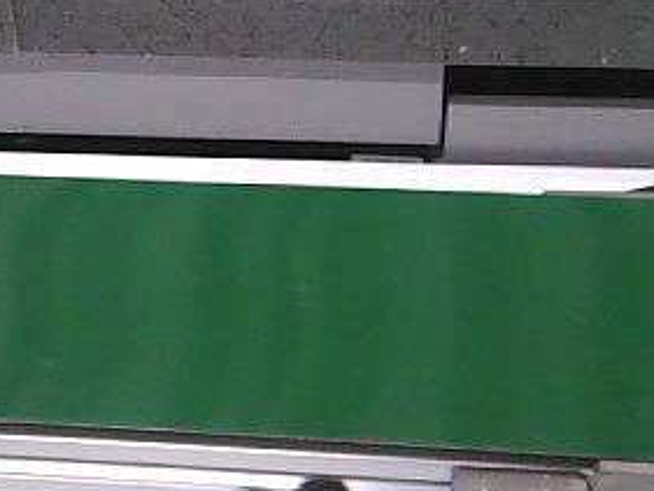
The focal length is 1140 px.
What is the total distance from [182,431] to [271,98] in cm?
33.5

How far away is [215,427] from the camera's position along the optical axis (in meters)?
0.299

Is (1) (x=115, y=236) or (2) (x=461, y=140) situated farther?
(2) (x=461, y=140)

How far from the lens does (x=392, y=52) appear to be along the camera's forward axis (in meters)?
0.576

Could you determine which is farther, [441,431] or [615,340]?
[615,340]

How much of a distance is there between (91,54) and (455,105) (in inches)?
7.63

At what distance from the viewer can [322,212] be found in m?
0.407

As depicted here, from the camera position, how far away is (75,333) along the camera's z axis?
337mm

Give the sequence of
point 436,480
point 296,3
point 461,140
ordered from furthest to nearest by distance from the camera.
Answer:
point 461,140
point 296,3
point 436,480

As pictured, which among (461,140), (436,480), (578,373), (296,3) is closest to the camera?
(436,480)

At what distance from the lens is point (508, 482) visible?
289 mm

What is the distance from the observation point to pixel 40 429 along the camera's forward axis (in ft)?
0.983

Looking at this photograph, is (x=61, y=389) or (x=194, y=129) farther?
(x=194, y=129)

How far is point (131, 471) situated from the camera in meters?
0.300

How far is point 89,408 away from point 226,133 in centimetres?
33.1

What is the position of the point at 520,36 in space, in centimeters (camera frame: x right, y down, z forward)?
(9.4, -10.2, 56.7)

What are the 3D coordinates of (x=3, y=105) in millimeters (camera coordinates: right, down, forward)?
(-176, -76, 618)

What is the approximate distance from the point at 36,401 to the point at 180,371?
0.133 ft

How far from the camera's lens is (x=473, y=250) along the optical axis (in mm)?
384

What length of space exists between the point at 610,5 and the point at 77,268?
1.016ft

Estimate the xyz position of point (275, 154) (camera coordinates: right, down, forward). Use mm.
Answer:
(-28, -50, 628)

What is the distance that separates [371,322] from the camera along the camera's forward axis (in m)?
0.345

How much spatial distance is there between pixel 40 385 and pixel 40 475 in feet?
0.085
